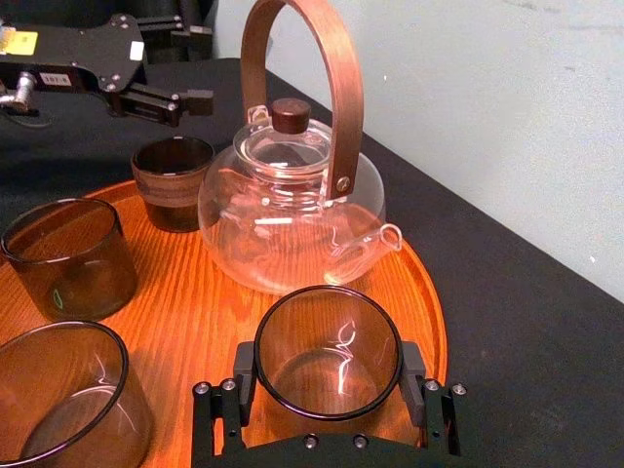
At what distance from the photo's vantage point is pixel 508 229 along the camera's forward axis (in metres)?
0.364

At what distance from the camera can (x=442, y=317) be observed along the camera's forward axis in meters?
0.258

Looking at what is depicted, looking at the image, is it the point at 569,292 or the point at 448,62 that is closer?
the point at 569,292

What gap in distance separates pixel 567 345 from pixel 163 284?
29.2 centimetres

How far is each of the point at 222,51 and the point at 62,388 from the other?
848 millimetres

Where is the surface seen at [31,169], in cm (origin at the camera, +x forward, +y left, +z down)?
(40.8, 30.3, -7.6)

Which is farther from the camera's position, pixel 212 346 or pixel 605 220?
pixel 605 220

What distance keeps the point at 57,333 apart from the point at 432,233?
0.963ft

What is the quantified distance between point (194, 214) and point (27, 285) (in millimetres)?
127

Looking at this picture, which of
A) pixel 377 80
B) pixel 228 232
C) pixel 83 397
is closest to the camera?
pixel 83 397

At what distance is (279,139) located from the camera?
25.8cm

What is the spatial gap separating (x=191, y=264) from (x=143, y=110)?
121 mm

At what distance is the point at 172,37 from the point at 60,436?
30.1 cm

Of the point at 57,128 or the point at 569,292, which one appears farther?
the point at 57,128

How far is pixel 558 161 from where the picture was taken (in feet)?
1.022

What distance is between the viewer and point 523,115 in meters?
0.325

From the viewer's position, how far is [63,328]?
18.6 centimetres

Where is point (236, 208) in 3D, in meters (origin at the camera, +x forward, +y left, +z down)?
(0.256, 0.052, -0.021)

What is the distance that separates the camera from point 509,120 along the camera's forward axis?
33.7 centimetres

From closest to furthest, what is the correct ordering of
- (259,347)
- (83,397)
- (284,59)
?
(259,347) < (83,397) < (284,59)

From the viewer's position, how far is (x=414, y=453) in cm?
11.9

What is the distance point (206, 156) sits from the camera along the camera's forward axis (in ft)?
1.122

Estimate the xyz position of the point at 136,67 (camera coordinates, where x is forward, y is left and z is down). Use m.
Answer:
(0.282, 0.132, -0.128)
